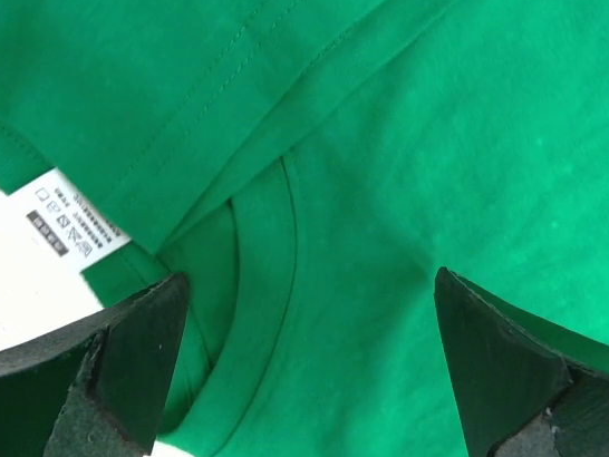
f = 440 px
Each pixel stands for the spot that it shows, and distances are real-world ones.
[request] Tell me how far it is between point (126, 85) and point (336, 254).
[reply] 8cm.
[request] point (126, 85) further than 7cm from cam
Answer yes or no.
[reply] Yes.
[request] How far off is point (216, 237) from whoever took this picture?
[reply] 15cm.
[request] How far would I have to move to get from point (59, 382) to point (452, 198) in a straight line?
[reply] 12cm.
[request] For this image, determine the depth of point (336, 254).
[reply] 15cm.
